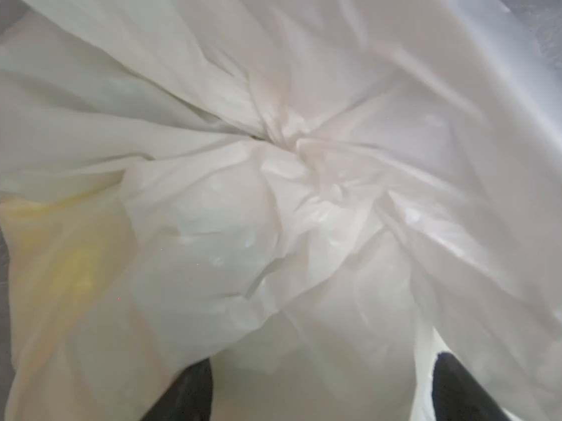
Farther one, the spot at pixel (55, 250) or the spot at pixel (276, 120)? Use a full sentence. For the spot at pixel (55, 250) versus the spot at pixel (276, 120), the deeper object is the spot at pixel (55, 250).
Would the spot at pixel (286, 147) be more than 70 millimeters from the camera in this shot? yes
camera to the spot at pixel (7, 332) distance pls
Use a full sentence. Measured from the camera, the spot at pixel (7, 332) is 241 millimeters away.
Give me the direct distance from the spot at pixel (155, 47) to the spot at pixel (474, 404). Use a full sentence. A straight line from the spot at pixel (155, 47) to the spot at pixel (474, 404) would be 105 millimeters long.
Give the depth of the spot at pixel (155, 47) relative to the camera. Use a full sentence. The camera is separated from the spot at pixel (155, 47) by 83 millimeters.
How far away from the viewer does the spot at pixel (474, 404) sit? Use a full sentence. Measured from the camera, the spot at pixel (474, 404) is 71 millimeters away.
